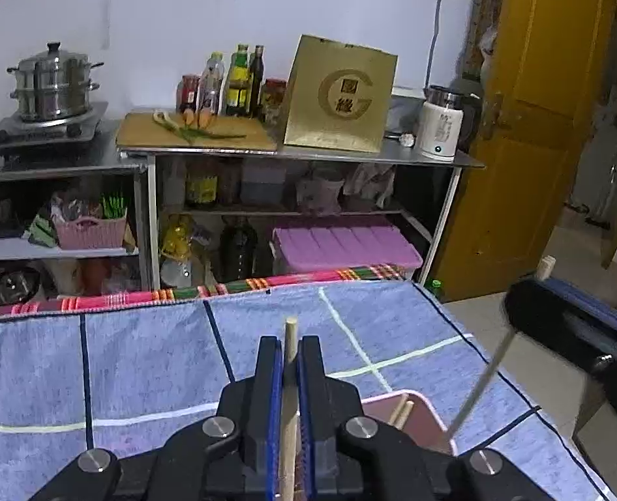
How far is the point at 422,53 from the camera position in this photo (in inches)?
59.80

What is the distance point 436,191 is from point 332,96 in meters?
0.67

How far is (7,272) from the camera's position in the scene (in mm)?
1107

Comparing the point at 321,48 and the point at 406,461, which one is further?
the point at 321,48

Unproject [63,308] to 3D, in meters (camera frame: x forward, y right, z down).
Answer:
(0.437, -0.310, 0.075)

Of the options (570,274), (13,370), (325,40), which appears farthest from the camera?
(570,274)

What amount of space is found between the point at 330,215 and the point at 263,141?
53.4 centimetres

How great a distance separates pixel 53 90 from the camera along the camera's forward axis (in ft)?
2.94

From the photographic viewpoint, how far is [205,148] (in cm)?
100.5

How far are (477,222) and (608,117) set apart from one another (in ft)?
8.88

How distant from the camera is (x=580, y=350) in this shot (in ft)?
0.31

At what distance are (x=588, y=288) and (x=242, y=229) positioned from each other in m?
2.22

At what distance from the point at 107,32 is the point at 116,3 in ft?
0.36

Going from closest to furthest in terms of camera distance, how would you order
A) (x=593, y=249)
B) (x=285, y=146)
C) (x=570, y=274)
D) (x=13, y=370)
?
1. (x=13, y=370)
2. (x=285, y=146)
3. (x=570, y=274)
4. (x=593, y=249)

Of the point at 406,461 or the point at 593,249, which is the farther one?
the point at 593,249

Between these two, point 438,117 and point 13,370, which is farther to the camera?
point 438,117

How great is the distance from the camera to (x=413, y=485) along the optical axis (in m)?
0.06

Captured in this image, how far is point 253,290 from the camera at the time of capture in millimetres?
546

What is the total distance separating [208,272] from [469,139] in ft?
3.65

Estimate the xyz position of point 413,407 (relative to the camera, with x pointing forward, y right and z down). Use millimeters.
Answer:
(270, 77, 114)

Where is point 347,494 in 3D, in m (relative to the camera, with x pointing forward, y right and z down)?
(0.067, 0.008, 0.047)

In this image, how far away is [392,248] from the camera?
1.54 m

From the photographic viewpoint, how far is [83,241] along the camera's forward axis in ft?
3.36
